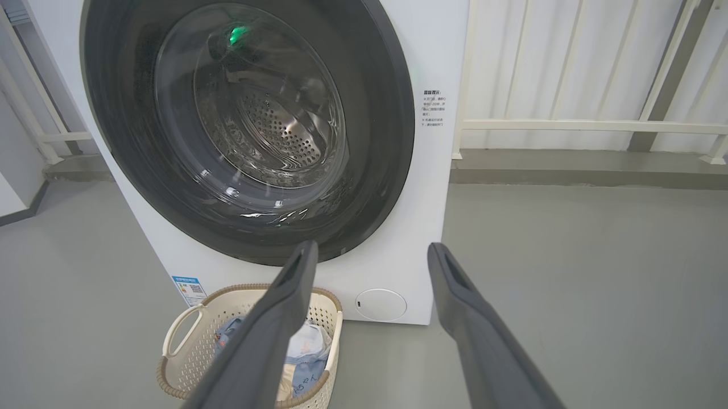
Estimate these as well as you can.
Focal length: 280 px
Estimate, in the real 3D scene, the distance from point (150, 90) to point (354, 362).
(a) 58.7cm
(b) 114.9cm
(a) 58.7cm
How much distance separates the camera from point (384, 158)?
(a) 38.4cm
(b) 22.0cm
(a) 38.4cm
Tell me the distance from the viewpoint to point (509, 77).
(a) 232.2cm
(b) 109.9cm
(b) 109.9cm
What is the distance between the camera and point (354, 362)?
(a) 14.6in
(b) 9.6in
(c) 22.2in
(c) 22.2in
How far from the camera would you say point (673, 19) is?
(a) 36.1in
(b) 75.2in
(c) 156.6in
(a) 36.1in
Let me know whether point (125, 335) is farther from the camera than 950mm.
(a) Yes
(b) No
(b) No
